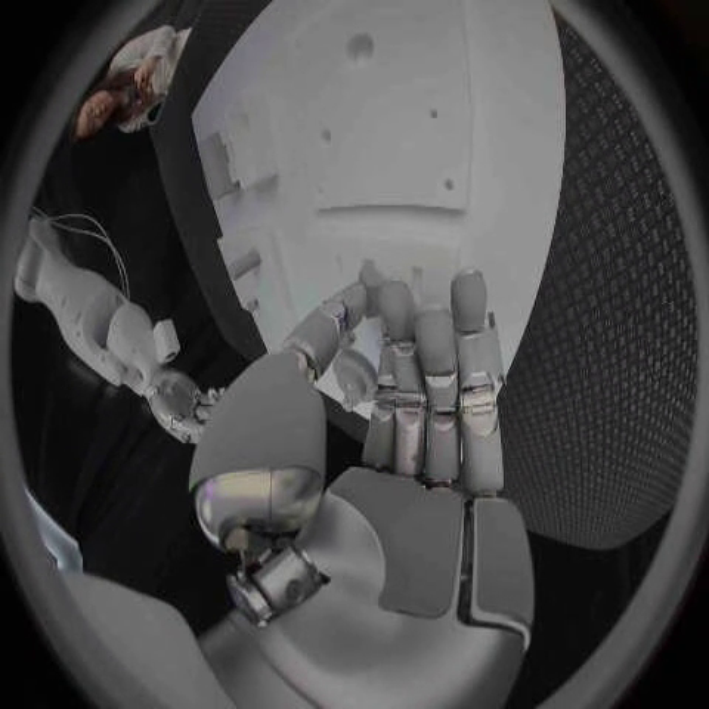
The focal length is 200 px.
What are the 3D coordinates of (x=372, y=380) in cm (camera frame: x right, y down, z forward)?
(1.6, 2.0, 21.1)

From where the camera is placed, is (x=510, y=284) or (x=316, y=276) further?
(x=316, y=276)

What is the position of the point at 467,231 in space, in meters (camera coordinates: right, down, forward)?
(0.064, -0.058, 0.100)

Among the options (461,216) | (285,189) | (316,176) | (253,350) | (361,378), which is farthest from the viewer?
(253,350)

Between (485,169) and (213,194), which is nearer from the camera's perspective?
(485,169)

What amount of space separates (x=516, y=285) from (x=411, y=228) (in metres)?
0.072

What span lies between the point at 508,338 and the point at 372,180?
0.122 m

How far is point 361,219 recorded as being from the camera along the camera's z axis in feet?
0.436

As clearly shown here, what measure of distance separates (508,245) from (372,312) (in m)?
0.105

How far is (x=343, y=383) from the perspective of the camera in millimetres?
234

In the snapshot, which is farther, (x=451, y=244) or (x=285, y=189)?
(x=285, y=189)

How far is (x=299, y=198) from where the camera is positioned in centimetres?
15.0

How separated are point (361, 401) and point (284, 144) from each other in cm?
23.1

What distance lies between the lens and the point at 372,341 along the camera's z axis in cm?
19.6

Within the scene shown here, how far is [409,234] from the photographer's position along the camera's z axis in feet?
0.391

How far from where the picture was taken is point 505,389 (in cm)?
14.0

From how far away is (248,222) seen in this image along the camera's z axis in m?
0.206

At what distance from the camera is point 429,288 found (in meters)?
0.126

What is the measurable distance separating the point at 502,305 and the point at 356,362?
14.2cm

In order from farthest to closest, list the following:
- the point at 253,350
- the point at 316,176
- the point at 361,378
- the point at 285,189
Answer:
the point at 253,350 > the point at 361,378 > the point at 285,189 > the point at 316,176

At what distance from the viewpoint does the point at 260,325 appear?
1.107 ft

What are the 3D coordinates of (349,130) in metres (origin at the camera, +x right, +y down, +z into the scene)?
(-0.005, -0.110, 0.095)
